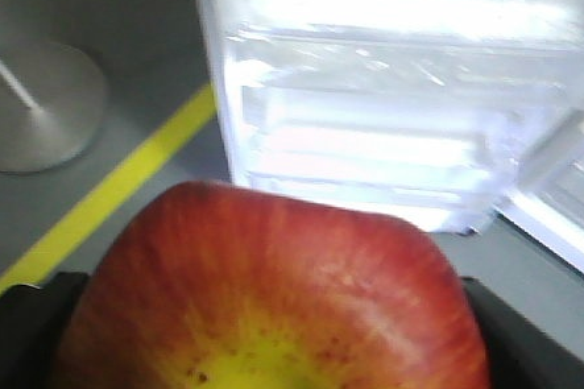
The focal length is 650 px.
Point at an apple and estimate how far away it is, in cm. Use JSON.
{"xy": [261, 344], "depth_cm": 8.7}
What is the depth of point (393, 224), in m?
0.100
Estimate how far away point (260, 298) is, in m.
0.088
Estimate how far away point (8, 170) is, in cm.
121.8
